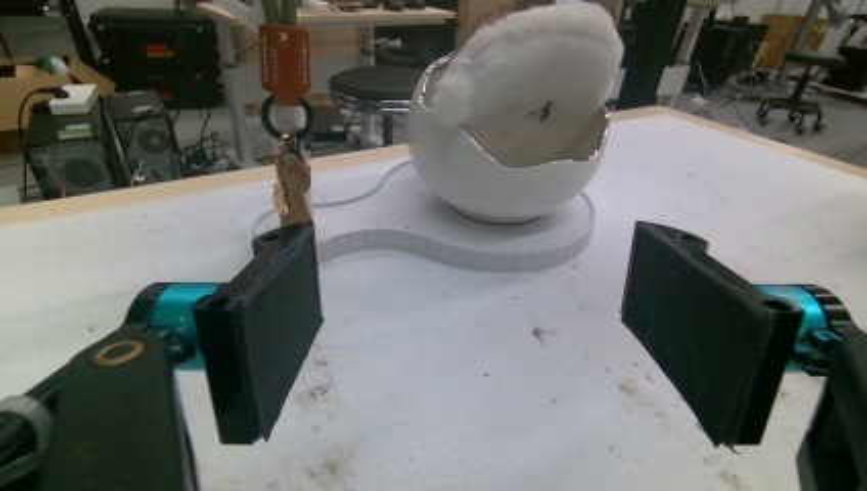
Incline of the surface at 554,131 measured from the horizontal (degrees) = 82
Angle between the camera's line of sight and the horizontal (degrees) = 33
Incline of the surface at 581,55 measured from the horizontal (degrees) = 77
